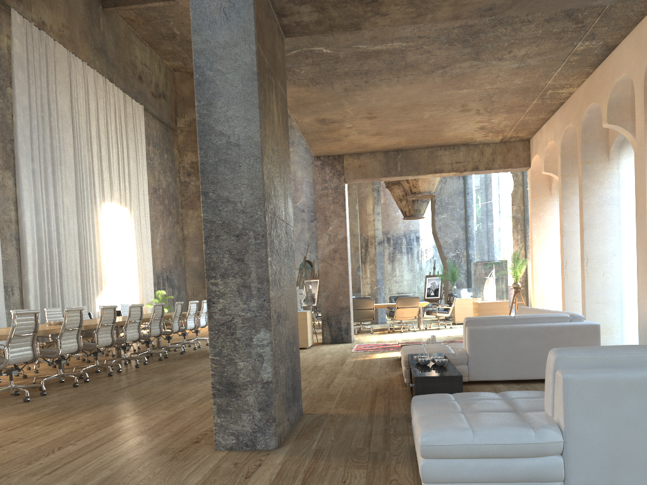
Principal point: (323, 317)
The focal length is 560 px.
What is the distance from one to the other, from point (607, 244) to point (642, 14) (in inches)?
124

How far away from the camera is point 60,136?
52.5ft

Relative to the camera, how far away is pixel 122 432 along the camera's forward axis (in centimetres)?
453

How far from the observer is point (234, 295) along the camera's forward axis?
3.79 meters

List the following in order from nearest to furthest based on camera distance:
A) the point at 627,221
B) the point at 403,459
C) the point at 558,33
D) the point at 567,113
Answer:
1. the point at 403,459
2. the point at 558,33
3. the point at 567,113
4. the point at 627,221

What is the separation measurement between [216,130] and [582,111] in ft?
20.7

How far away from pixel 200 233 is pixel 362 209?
7.74 m

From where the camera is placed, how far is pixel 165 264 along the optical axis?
2358 cm

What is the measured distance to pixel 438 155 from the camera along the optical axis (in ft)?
36.3

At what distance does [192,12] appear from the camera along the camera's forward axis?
12.2 feet

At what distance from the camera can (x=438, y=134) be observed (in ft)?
33.2

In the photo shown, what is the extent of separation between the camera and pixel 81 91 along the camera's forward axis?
56.6ft

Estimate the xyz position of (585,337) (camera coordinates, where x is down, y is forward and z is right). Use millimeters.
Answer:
(208, 5763, 2718)

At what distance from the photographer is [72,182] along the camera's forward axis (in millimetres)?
16528

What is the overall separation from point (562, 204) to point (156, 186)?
18.0 meters

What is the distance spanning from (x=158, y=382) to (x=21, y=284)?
30.2ft

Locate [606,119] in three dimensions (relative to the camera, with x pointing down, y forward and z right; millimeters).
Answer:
(-2541, 7104, 3617)

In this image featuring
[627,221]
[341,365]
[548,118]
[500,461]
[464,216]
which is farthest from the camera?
[627,221]

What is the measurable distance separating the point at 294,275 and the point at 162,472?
2.03 m

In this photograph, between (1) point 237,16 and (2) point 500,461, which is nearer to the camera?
(2) point 500,461

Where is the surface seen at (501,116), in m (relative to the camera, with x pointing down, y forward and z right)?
(-3.35, 9.23, 2.96)

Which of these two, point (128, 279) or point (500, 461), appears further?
point (128, 279)

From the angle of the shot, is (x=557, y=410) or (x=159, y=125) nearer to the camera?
(x=557, y=410)
